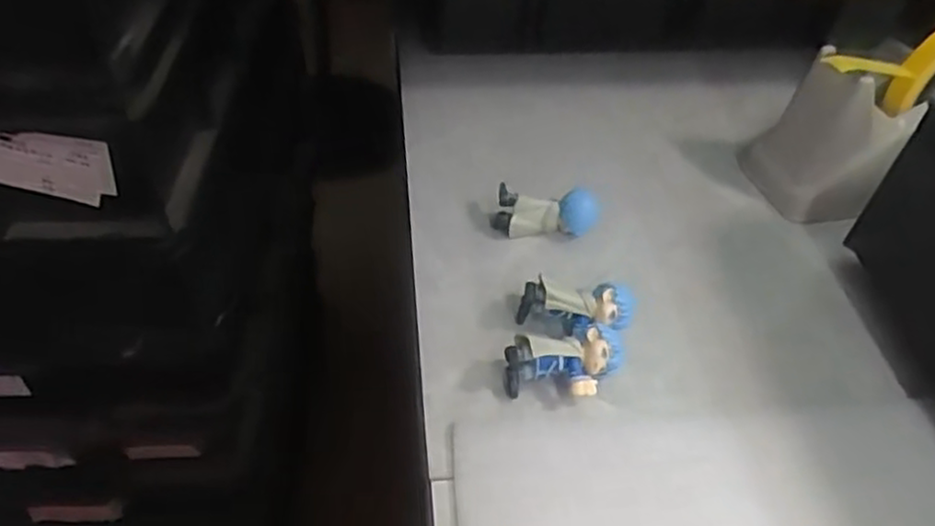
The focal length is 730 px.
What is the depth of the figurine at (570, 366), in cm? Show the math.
Edge pixels: (504, 360), (622, 356)
True span ≈ 6.1 cm
Apparent span = √((622 - 504)² + (360 - 356)²) = 118 px
Distance = focal length · true span / apparent span = 730 · 6.1 / 118 = 37.7 cm
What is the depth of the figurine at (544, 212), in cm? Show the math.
Edge pixels: (493, 214), (595, 223)
True span ≈ 6.5 cm
Apparent span = √((595 - 493)² + (223 - 214)²) = 102 px
Distance = focal length · true span / apparent span = 730 · 6.5 / 102 = 46.5 cm
